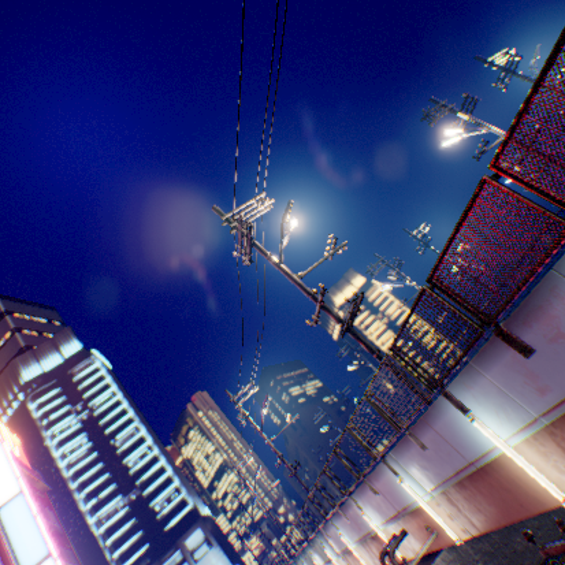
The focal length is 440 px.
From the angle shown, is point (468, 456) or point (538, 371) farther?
point (468, 456)

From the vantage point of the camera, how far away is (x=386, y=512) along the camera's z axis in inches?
616

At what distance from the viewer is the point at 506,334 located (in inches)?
284

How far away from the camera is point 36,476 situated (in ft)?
108

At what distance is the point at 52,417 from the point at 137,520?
2222cm

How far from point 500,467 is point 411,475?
362cm

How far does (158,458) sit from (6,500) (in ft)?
176

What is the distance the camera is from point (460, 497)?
11.4m

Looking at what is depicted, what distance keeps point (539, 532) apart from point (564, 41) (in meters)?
14.9

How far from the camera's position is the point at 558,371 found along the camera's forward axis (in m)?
6.94

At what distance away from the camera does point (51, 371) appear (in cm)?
7950

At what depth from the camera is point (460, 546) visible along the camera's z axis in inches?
558

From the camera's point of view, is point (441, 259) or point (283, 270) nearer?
point (441, 259)

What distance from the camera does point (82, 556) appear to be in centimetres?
6568

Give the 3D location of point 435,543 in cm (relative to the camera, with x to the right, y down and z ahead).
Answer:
(430, 732, 1409)

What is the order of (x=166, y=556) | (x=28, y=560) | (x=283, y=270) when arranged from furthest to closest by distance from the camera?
(x=166, y=556), (x=28, y=560), (x=283, y=270)

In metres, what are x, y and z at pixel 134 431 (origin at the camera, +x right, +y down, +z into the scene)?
(-25.01, 24.07, 75.29)

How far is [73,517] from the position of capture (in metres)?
67.9

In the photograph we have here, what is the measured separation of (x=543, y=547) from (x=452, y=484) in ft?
15.2

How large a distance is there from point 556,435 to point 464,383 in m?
1.51

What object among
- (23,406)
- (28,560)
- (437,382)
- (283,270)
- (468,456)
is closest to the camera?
(437,382)

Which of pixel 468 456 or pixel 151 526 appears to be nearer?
pixel 468 456

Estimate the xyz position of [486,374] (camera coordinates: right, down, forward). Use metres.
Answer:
(3.48, 1.49, 8.14)
